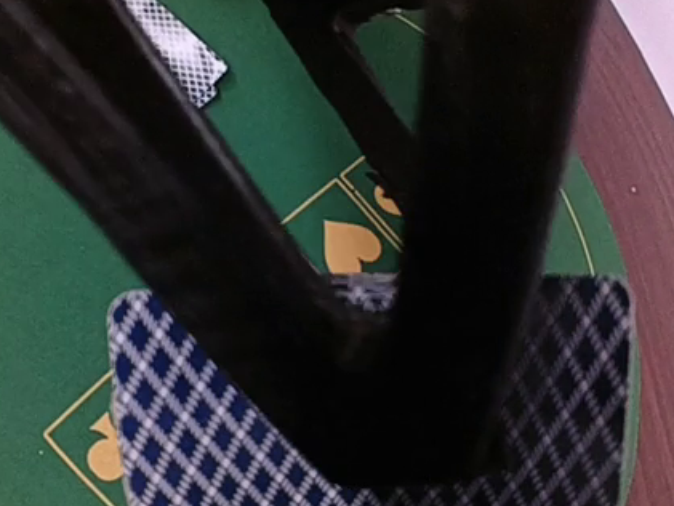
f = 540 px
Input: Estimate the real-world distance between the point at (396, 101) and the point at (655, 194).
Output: About 0.244m, straight-line.
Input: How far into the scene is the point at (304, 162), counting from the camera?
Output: Roughly 0.264m from the viewpoint.
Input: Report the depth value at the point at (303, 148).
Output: 0.267m or so.
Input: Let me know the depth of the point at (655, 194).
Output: Depth: 0.389m.
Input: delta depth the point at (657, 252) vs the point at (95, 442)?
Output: About 0.176m further away.
